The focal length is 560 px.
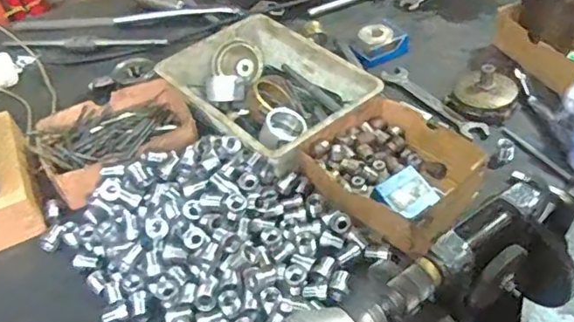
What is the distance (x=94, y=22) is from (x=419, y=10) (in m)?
0.544

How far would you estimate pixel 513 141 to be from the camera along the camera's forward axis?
0.643 m

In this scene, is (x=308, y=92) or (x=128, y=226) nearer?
(x=128, y=226)

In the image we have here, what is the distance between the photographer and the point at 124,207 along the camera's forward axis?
1.924 feet

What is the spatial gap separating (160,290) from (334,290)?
0.537ft

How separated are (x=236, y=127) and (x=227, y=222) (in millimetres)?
106

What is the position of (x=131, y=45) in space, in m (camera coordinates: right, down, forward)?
(-0.244, -0.181, 0.882)

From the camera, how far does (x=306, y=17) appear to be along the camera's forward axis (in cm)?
89.2

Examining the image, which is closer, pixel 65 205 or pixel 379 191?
pixel 379 191

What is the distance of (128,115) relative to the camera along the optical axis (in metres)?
0.706

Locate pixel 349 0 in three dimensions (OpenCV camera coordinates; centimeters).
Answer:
(10.2, -26.4, 90.7)

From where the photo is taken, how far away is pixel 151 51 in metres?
0.848

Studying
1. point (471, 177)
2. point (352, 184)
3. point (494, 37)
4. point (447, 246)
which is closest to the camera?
point (447, 246)

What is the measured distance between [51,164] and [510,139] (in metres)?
0.531

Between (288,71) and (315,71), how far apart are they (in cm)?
5.1

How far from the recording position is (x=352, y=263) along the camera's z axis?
0.527 metres

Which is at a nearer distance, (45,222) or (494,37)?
(45,222)

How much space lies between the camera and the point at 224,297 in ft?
1.676

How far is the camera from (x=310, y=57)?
71.7 centimetres

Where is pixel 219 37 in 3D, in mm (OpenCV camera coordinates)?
(-90, -167, 751)

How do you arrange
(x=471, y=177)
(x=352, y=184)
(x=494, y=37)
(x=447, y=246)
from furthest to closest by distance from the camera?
(x=494, y=37), (x=352, y=184), (x=471, y=177), (x=447, y=246)

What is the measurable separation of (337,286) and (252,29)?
41.7 cm

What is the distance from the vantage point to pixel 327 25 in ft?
2.801
